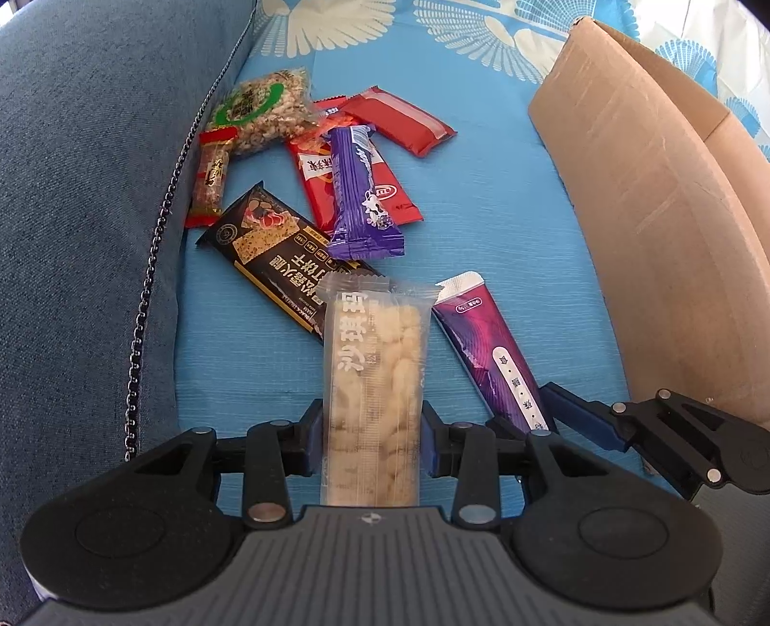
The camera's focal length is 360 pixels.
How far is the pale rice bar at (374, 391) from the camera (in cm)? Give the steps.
Real size ≈ 3.8 cm
Opposite edges: (324, 389), (422, 394)
Size in the image = sqrt((422 - 324)^2 + (394 - 389)^2) = 98 px
Distance from the camera = focal length * real size / size in the image = 360 * 3.8 / 98 = 14.0 cm
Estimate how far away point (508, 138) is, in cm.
27.2
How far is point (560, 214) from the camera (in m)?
0.246
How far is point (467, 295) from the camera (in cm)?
19.4
